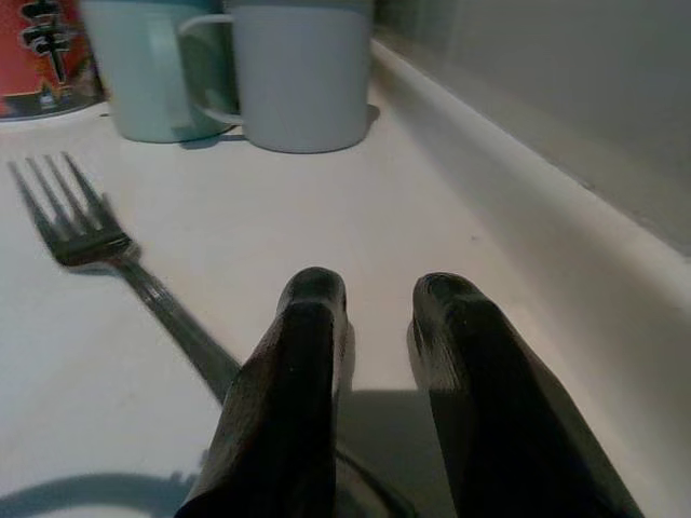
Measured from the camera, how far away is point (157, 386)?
0.368 feet

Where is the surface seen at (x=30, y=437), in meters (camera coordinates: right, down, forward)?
(-0.073, 0.043, 0.103)

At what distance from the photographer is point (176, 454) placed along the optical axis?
0.098 metres

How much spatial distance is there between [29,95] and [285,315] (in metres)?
0.312

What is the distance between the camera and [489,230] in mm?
171

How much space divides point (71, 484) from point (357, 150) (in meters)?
0.215

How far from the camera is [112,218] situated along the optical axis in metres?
0.174

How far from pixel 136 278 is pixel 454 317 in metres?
0.113

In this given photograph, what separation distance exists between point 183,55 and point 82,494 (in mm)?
205

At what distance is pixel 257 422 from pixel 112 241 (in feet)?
0.418

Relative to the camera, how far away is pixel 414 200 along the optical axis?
0.665 ft

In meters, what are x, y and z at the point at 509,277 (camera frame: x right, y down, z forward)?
(0.056, 0.008, 0.146)

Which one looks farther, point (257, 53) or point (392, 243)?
point (257, 53)

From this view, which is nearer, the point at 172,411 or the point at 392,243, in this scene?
the point at 172,411

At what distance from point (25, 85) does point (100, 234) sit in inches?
7.94

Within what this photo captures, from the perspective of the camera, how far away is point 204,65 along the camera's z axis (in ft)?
0.784

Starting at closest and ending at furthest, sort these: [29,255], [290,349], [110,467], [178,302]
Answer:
[290,349] < [110,467] < [178,302] < [29,255]

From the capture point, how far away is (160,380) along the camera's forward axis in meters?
0.114

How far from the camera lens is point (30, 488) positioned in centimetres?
9.3

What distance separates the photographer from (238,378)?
0.069 metres

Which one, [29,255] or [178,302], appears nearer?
[178,302]

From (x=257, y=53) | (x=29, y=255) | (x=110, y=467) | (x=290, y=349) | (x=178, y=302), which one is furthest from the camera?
(x=257, y=53)

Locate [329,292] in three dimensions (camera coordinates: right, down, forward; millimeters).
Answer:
(-3, 8, 90)
